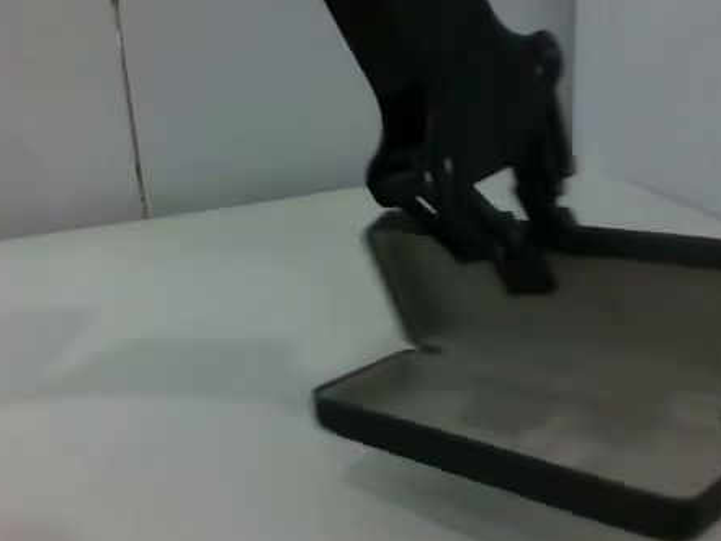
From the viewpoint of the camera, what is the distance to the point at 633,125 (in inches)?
32.12

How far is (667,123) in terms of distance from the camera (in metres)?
0.77

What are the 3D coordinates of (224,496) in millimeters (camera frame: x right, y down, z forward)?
(-59, 99, 429)

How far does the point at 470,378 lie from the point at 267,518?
0.11m

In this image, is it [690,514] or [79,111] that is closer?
[690,514]

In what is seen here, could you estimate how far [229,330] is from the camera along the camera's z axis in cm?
59.1

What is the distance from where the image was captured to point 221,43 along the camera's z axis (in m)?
0.77

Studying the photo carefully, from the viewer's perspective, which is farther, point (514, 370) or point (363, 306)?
point (363, 306)

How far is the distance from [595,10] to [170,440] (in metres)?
0.55

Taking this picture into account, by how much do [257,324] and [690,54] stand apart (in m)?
0.38

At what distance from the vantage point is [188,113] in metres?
0.79

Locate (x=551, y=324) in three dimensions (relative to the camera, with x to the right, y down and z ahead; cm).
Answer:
(8.0, 2.3, 42.0)

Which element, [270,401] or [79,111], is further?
[79,111]

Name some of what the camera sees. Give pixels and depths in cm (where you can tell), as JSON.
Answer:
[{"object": "raised lid", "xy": [605, 304], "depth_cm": 40.0}, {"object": "tray", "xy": [540, 442]}]

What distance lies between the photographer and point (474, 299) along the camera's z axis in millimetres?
441

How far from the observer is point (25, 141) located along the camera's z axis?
2.444 ft

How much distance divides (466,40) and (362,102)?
0.49 m

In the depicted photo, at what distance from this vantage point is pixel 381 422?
0.40m
